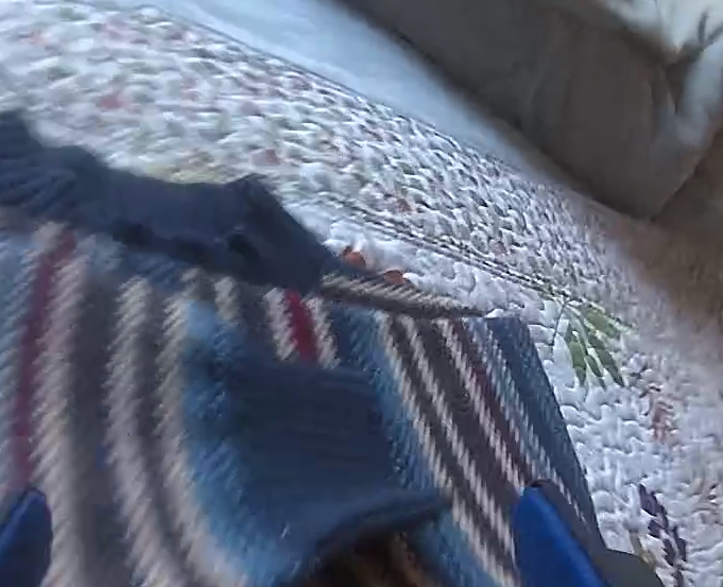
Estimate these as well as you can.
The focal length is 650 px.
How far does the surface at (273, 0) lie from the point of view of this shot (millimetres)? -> It's about 533 mm away.
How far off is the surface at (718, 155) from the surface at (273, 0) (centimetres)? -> About 60.6 cm.
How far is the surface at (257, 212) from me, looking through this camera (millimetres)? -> Approximately 319 mm.
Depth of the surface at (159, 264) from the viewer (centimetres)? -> 25.8 cm or so.
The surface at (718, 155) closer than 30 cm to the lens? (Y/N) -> N
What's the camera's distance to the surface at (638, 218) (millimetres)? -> It's 755 mm away.
